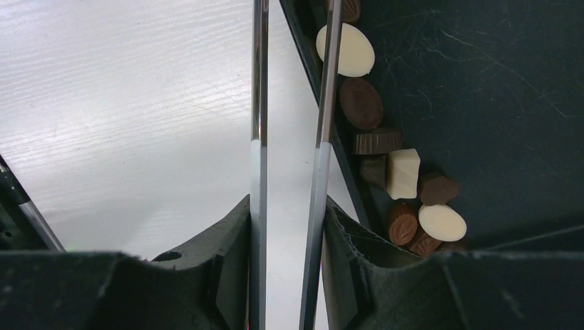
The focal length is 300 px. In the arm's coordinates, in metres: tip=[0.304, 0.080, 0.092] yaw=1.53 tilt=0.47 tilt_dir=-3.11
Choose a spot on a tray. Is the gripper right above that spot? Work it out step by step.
Tray: pixel (475, 77)
Spot straight below the gripper: (292, 142)
Offset right in the picture ≈ 0.123 m
Offset up in the picture ≈ 0.050 m
Picture right, in the arm's axes = (cos(yaw), sin(yaw)) = (cos(1.53), sin(1.53)) = (0.041, 0.999)
Picture up, in the arm's axes = (-sin(yaw), cos(yaw)) = (-0.999, 0.041)
Move = offset right × picture right + offset up × picture up = 0.123 × (0.041, 0.999) + 0.050 × (-0.999, 0.041) = (-0.045, 0.125) m
Target = tip + move = (0.304, 0.080) + (-0.045, 0.125) = (0.259, 0.205) m
Distance to move = √((-0.045)² + 0.125²) = 0.133 m
Lined up (within 0.02 m)? 0.133 ≥ 0.02, so no
